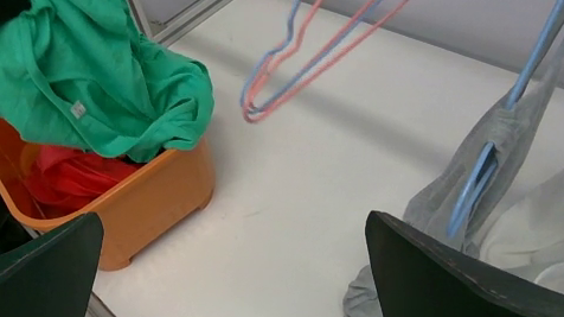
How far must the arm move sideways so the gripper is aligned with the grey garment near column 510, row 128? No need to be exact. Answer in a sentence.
For the fingers to line up with the grey garment near column 510, row 128, the hand should shift 6 in to the right.
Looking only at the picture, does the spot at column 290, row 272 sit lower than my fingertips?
Yes.
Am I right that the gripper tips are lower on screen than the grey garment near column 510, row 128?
Yes.
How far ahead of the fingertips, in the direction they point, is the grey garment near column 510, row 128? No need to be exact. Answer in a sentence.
The gripper's remaining advance to be level with the grey garment near column 510, row 128 is 4 in.
